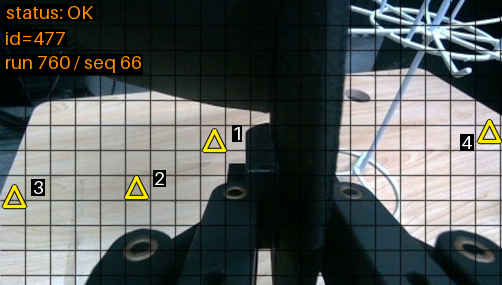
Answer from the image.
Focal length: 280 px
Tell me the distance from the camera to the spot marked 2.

33.4cm.

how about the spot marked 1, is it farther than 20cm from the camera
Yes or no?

Yes.

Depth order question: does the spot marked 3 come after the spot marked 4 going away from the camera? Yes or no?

No.

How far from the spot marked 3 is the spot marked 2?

12.7cm.

